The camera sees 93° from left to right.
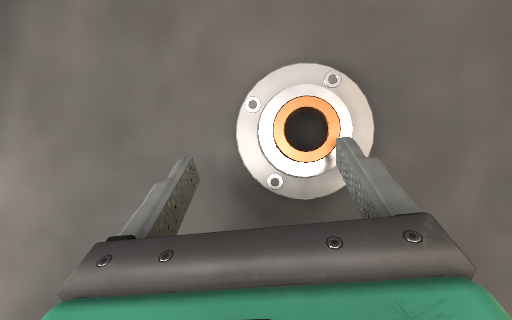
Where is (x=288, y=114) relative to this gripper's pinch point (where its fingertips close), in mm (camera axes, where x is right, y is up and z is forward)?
(17, 32, 4)

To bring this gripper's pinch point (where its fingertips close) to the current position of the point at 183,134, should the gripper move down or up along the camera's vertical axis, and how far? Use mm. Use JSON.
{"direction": "up", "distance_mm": 23}

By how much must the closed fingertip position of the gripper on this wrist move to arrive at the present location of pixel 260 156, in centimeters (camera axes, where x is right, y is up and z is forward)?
(-0.2, 0.3, 3.8)

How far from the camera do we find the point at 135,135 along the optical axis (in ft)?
0.735

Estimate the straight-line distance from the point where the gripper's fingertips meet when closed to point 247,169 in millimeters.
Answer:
51

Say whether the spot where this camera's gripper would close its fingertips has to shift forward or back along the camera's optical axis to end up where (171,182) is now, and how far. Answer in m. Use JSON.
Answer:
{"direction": "back", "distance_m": 0.027}

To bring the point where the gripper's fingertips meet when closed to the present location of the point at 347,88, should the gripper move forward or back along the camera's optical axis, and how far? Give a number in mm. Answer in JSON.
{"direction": "forward", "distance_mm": 27}

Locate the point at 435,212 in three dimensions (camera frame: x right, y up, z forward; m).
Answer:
(0.146, -0.043, 0.197)

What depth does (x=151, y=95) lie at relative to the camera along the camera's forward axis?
0.722ft

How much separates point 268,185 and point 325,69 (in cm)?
10.4

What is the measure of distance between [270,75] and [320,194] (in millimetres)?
106

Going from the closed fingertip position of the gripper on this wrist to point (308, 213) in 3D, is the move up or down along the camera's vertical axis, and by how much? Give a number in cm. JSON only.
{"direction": "down", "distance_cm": 4.6}

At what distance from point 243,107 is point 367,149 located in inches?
4.16

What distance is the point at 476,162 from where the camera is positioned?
0.191m

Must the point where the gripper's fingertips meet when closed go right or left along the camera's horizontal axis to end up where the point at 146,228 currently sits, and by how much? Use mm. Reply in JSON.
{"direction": "left", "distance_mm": 54}

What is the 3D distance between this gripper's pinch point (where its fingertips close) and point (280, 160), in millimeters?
26

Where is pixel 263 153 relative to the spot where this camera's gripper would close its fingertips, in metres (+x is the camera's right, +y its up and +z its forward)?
(0.001, 0.005, 0.029)

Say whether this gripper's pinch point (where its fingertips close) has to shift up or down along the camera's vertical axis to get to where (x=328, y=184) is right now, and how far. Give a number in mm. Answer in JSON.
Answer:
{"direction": "down", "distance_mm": 20}

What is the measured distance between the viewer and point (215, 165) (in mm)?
216

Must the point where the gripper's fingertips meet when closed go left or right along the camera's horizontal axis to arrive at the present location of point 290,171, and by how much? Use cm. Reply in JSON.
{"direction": "right", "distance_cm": 2.1}
